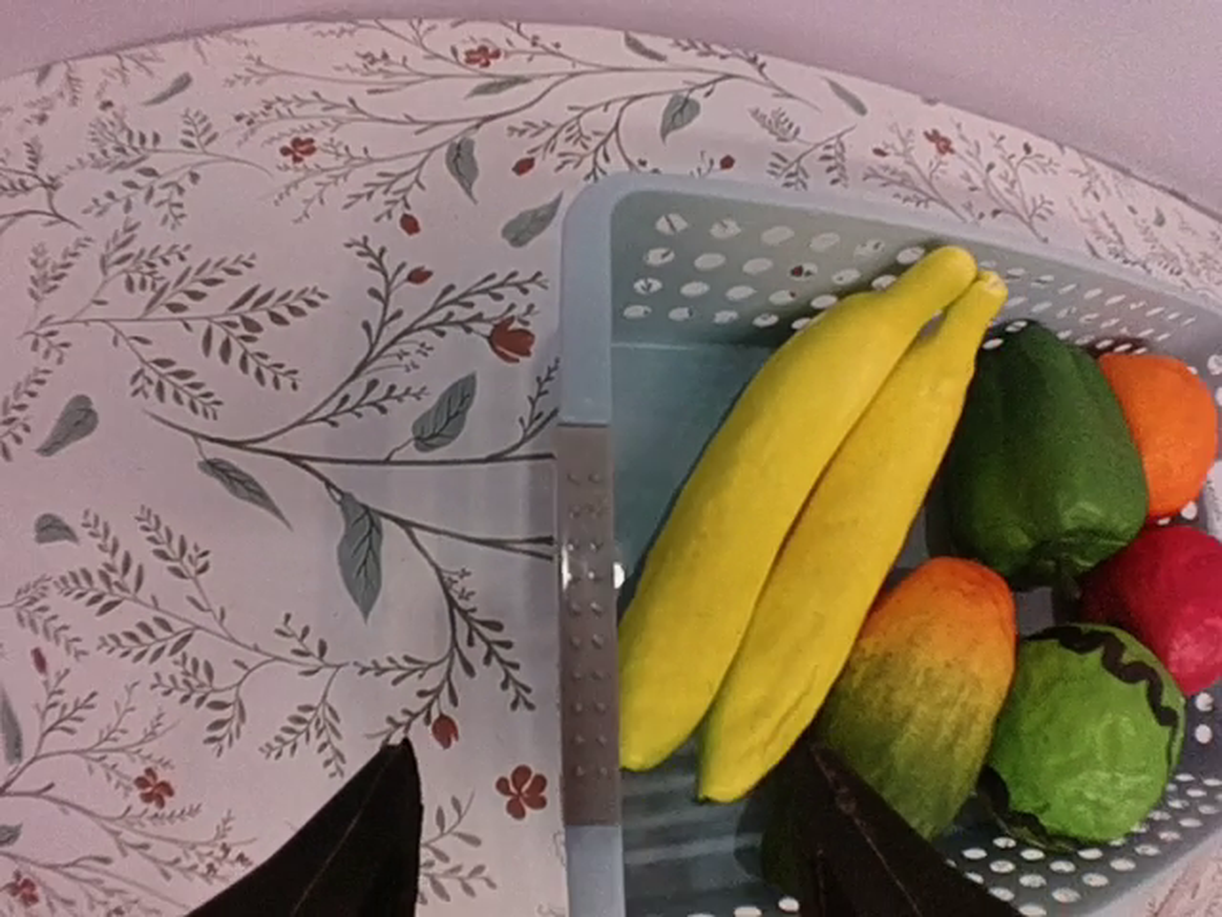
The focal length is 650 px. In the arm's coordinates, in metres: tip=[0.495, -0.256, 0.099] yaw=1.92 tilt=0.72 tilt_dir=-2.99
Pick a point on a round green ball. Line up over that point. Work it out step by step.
Round green ball: pixel (1079, 738)
Spot straight below the gripper: (586, 751)
Offset right in the picture ≈ 0.148 m
Offset up in the picture ≈ -0.019 m
Picture right, in the arm's axes = (cos(yaw), sin(yaw)) = (cos(1.92), sin(1.92)) = (-0.342, 0.940)
Picture up, in the arm's axes = (-sin(yaw), cos(yaw)) = (-0.940, -0.342)
Move = offset right · picture right + offset up · picture up = 0.148 · (-0.342, 0.940) + (-0.019) · (-0.940, -0.342) = (-0.033, 0.146) m
Target = tip + move = (0.495, -0.256) + (-0.033, 0.146) = (0.462, -0.110) m
Length of the move = √((-0.033)² + 0.146²) = 0.150 m
Lined up already (within 0.02 m)? 0.150 ≥ 0.02, so no
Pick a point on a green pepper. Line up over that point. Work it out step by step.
Green pepper: pixel (1041, 459)
Spot straight below the gripper: (586, 751)
Offset right in the picture ≈ 0.151 m
Offset up in the picture ≈ 0.069 m
Picture right, in the arm's axes = (cos(yaw), sin(yaw)) = (cos(1.92), sin(1.92)) = (-0.342, 0.940)
Picture up, in the arm's axes = (-sin(yaw), cos(yaw)) = (-0.940, -0.342)
Move = offset right · picture right + offset up · picture up = 0.151 · (-0.342, 0.940) + 0.069 · (-0.940, -0.342) = (-0.117, 0.118) m
Target = tip + move = (0.495, -0.256) + (-0.117, 0.118) = (0.378, -0.138) m
Length of the move = √((-0.117)² + 0.118²) = 0.166 m
Lined up already (within 0.02 m)? 0.166 ≥ 0.02, so no
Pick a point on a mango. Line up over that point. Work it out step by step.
Mango: pixel (927, 669)
Spot straight below the gripper: (586, 751)
Offset right in the picture ≈ 0.102 m
Offset up in the picture ≈ 0.008 m
Picture right, in the arm's axes = (cos(yaw), sin(yaw)) = (cos(1.92), sin(1.92)) = (-0.342, 0.940)
Picture up, in the arm's axes = (-sin(yaw), cos(yaw)) = (-0.940, -0.342)
Move = offset right · picture right + offset up · picture up = 0.102 · (-0.342, 0.940) + 0.008 · (-0.940, -0.342) = (-0.042, 0.093) m
Target = tip + move = (0.495, -0.256) + (-0.042, 0.093) = (0.453, -0.163) m
Length of the move = √((-0.042)² + 0.093²) = 0.102 m
Lined up already (within 0.02 m)? 0.102 ≥ 0.02, so no
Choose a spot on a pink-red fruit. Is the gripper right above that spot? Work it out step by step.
Pink-red fruit: pixel (1165, 602)
Spot straight below the gripper: (586, 751)
Offset right in the picture ≈ 0.215 m
Offset up in the picture ≈ 0.017 m
Picture right, in the arm's axes = (cos(yaw), sin(yaw)) = (cos(1.92), sin(1.92)) = (-0.342, 0.940)
Picture up, in the arm's axes = (-sin(yaw), cos(yaw)) = (-0.940, -0.342)
Move = offset right · picture right + offset up · picture up = 0.215 · (-0.342, 0.940) + 0.017 · (-0.940, -0.342) = (-0.090, 0.196) m
Target = tip + move = (0.495, -0.256) + (-0.090, 0.196) = (0.405, -0.060) m
Length of the move = √((-0.090)² + 0.196²) = 0.216 m
Lined up (within 0.02 m)? 0.216 ≥ 0.02, so no
